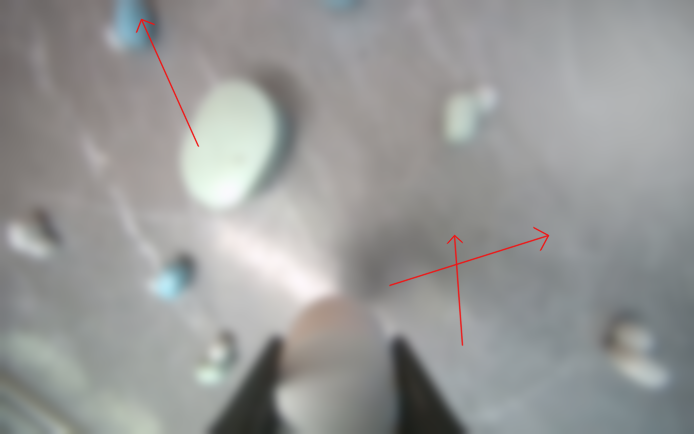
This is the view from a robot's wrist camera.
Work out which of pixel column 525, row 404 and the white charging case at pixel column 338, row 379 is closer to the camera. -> The white charging case at pixel column 338, row 379
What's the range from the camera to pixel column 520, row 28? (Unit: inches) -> 4.4 inches
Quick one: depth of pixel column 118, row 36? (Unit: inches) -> 5.1 inches
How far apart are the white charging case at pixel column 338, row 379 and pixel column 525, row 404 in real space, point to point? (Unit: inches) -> 5.4 inches
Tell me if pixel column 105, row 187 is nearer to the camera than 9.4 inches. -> Yes
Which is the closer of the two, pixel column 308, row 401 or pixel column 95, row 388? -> Pixel column 308, row 401
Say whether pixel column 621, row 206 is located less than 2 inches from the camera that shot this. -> No
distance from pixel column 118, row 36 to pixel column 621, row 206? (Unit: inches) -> 10.6 inches
